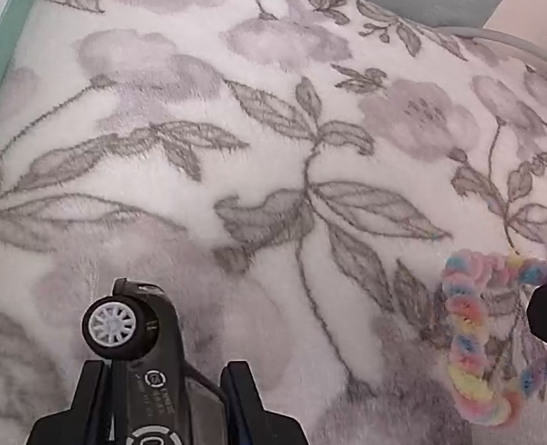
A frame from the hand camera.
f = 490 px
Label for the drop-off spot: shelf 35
[request] Kindly provide the distance between the point at (x=80, y=19) and the black toy car near (x=159, y=444). No need to be exact.
[reply] 0.20 m
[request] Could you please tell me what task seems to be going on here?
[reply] The gripper seems to be picking up or placing a black toy car.
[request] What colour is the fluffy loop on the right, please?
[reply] The fluffy loop is a mix of pastel colours, including pink, yellow and blue.
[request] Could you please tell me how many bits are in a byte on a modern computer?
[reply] Eight bits
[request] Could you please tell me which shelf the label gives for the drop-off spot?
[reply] The label gives shelf 35.
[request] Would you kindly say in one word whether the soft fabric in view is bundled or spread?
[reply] Spread
[request] Between the black toy car near (x=159, y=444) and the point at (x=5, y=292), which is further from where the shot was taken?
[reply] the point at (x=5, y=292)
